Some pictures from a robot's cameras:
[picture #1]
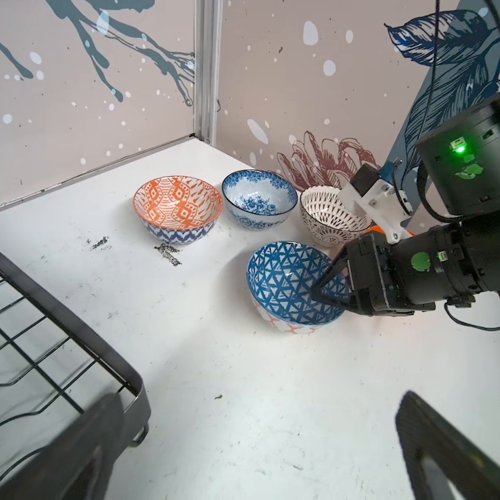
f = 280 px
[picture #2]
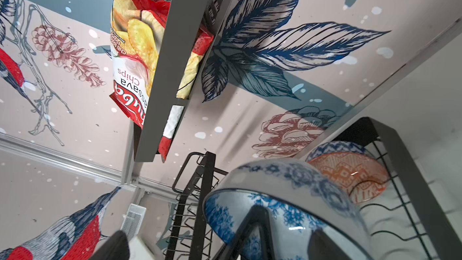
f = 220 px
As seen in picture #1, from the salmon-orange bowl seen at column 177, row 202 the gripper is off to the right.
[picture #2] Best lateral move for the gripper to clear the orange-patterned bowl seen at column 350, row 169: left.
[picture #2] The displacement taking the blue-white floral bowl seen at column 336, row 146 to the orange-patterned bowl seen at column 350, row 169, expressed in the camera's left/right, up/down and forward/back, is 5.2 cm right, 4.5 cm down and 5.6 cm forward.
